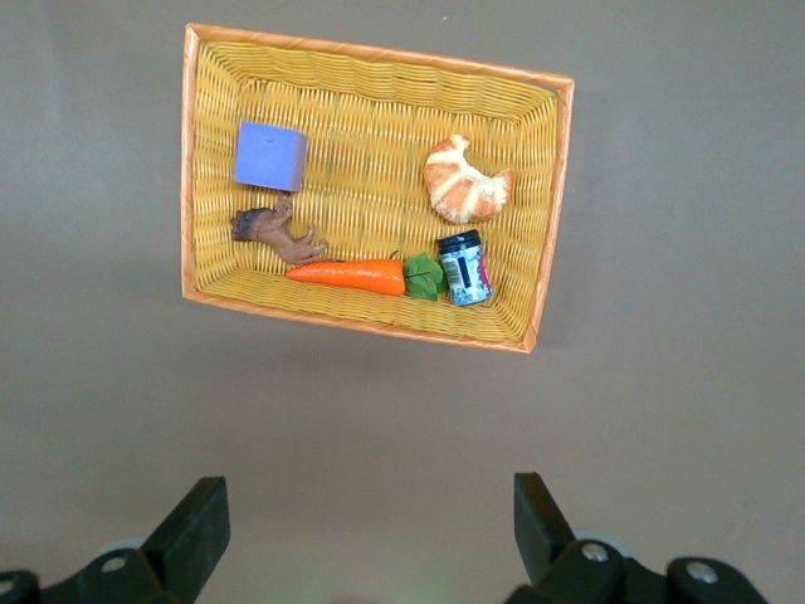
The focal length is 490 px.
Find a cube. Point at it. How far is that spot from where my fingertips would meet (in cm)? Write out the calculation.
Where the fingertips would meet: at (373, 481), depth ~ 16.4 cm
Cube: at (269, 160), depth ~ 50.8 cm
Ahead = object depth - fingertip depth = 50.8 - 16.4 = 34.4 cm
Right of the fingertips ~ -13.1 cm
Down from the fingertips ~ -21.0 cm
Total distance = sqrt(ahead**2 + right**2 + down**2) = sqrt(34.4**2 + (-13.1)**2 + (-21.0)**2) = 42.4 cm
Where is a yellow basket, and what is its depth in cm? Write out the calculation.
Location: (372, 110)
Edge pixels: (182, 165), (559, 215)
Span in pixels = sqrt((559 - 182)**2 + (215 - 165)**2) = 380 px
Real span ~ 39.3 cm
Depth = focal length * real span / span in pixels = 490 * 39.3 / 380 = 50.7 cm
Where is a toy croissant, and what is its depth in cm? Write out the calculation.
Location: (466, 195)
Edge pixels: (428, 158), (500, 210)
Span in pixels = sqrt((500 - 428)**2 + (210 - 158)**2) = 89 px
Real span ~ 9.6 cm
Depth = focal length * real span / span in pixels = 490 * 9.6 / 89 = 52.9 cm
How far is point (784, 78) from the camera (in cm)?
52.2
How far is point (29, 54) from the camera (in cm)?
55.7
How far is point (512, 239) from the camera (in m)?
0.552
